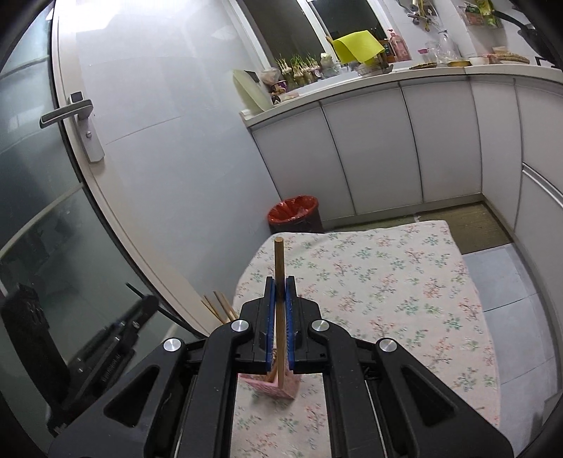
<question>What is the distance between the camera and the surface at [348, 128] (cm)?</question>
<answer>91.1 cm, roughly.</answer>
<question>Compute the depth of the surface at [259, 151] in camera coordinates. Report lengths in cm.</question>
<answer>I'd say 111.9 cm.</answer>
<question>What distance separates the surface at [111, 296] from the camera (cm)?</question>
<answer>It's about 30.9 cm away.</answer>
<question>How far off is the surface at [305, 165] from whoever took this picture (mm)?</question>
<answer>It's about 1090 mm away.</answer>
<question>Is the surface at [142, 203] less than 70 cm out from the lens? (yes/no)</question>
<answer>yes</answer>
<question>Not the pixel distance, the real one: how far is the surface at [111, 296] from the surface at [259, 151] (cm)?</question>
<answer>The distance is about 100.4 cm.</answer>
